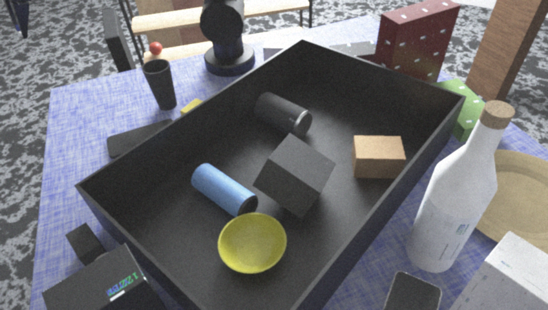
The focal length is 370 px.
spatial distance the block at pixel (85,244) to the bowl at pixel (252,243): 0.270 m
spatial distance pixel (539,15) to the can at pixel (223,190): 2.061 m
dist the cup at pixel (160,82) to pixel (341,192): 0.482 m
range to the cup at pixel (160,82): 0.849 m
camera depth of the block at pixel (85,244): 0.591 m
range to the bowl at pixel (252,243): 0.631 m
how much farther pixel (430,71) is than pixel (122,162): 0.230 m
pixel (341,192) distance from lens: 0.703 m
